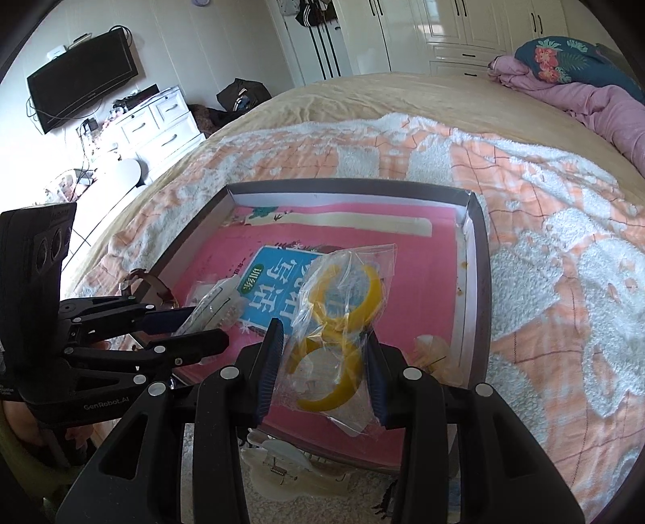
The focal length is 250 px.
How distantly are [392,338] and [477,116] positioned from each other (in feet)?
1.986

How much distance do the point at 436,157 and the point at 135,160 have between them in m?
1.439

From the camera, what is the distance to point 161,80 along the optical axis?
1175 mm

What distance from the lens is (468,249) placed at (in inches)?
7.50

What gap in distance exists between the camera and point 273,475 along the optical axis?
9.4cm

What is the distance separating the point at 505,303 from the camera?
0.494ft

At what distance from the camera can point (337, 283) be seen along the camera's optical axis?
12.0 centimetres

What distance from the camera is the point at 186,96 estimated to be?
1.441 m

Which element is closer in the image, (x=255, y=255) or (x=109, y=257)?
(x=255, y=255)

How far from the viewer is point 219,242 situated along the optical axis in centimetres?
28.4

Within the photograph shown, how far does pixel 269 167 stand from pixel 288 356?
1.217ft

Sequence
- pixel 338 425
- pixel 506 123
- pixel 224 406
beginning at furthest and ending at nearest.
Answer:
pixel 506 123
pixel 338 425
pixel 224 406

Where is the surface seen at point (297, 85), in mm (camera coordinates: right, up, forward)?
(-317, 2477, 2746)

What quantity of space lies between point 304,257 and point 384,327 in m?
0.099

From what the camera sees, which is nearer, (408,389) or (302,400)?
(408,389)

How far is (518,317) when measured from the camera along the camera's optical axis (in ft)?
0.456

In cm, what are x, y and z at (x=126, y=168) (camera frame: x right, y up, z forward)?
(-105.4, 52.7, 96.3)
